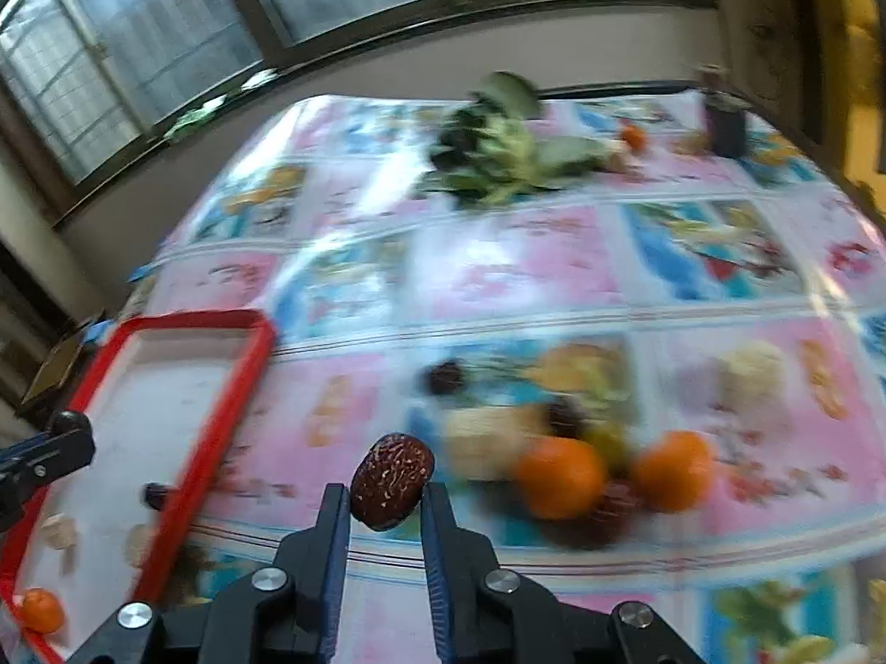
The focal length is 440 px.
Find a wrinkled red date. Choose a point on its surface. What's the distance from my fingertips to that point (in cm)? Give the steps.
Where the fingertips would meet: at (385, 508), depth ≈ 12.9 cm
Wrinkled red date: at (391, 481), depth ≈ 12.2 cm
Ahead = object depth - fingertip depth = 12.2 - 12.9 = -0.7 cm
Right of the fingertips ≈ 0.2 cm
Down from the fingertips ≈ -1.0 cm
Distance = √(ahead² + right² + down²) = √((-0.7)² + 0.2² + (-1.0)²) = 1.2 cm
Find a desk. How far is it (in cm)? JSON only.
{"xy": [531, 274], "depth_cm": 28.4}
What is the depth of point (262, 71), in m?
1.17
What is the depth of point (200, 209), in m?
0.49
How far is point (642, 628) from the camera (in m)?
0.06
